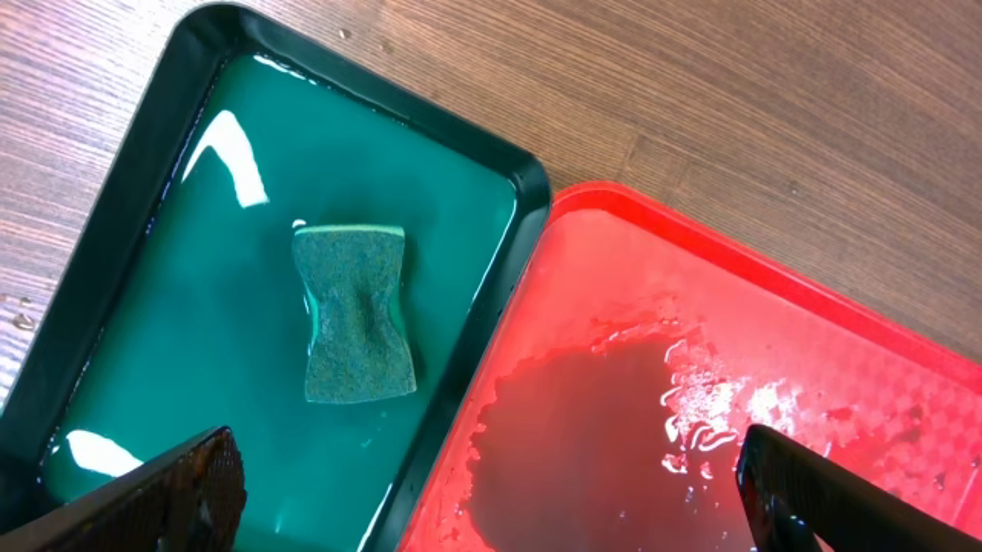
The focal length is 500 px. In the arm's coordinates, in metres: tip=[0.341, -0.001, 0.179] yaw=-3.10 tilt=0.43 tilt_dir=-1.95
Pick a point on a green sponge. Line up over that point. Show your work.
Green sponge: pixel (356, 312)
Going straight down, the gripper lands at: (428, 316)
Gap right in the image ~ -0.037 m
Gap up in the image ~ 0.007 m
Image right, in the arm's axes = (cos(yaw), sin(yaw)) = (cos(-3.10), sin(-3.10)) = (-0.999, -0.042)
Image up, in the arm's axes = (-sin(yaw), cos(yaw)) = (0.042, -0.999)
Move = gap right * image right + gap up * image up = -0.037 * (-0.999, -0.042) + 0.007 * (0.042, -0.999) = (0.037, -0.005) m
Target = tip + move = (0.341, -0.001) + (0.037, -0.005) = (0.378, -0.006) m
Distance to move = sqrt(0.037**2 + (-0.005)**2) = 0.037 m
Lined up already (within 0.02 m)? 0.037 >= 0.02, so no
